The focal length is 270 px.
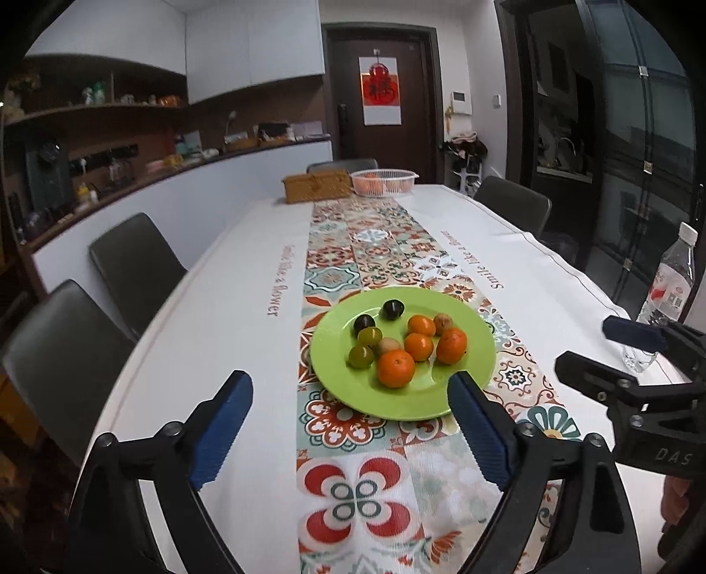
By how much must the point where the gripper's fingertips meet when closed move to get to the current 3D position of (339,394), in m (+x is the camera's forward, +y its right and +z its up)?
(0.125, -0.010, -0.057)

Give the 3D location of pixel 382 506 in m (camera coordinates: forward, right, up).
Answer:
(0.174, 0.027, -0.169)

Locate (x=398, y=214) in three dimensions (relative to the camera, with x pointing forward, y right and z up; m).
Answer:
(0.775, 0.144, 0.254)

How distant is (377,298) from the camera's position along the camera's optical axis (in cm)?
38.9

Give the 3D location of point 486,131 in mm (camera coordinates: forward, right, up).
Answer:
(1671, 1103, 1356)

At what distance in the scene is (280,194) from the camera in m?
1.848

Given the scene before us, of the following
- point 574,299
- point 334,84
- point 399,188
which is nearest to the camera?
point 574,299

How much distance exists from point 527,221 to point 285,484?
817mm

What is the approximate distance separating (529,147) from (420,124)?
3.350 ft

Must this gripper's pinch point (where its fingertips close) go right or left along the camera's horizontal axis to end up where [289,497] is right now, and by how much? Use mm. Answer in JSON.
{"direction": "left", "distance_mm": 52}

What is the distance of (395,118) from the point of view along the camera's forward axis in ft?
6.520

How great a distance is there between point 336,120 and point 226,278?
6.557ft

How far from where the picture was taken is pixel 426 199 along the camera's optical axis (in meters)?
0.927

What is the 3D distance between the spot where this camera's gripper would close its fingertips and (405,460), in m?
0.143

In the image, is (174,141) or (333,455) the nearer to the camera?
(333,455)

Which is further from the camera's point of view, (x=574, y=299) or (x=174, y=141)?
(x=174, y=141)

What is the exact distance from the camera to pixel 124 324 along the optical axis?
2.320 ft

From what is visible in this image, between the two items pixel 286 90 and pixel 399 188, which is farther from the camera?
pixel 286 90

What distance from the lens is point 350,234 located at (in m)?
0.657

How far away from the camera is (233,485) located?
0.191 meters

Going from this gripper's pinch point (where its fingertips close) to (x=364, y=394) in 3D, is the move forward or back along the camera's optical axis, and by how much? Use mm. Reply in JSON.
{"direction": "forward", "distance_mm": 128}

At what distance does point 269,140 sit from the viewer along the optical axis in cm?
173.6

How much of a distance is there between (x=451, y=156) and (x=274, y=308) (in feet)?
7.275

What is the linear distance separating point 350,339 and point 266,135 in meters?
2.018

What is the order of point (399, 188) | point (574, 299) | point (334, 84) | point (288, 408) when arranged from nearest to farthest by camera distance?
point (288, 408), point (574, 299), point (399, 188), point (334, 84)

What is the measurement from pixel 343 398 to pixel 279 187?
74.55 inches

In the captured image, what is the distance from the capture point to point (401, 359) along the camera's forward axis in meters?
0.264
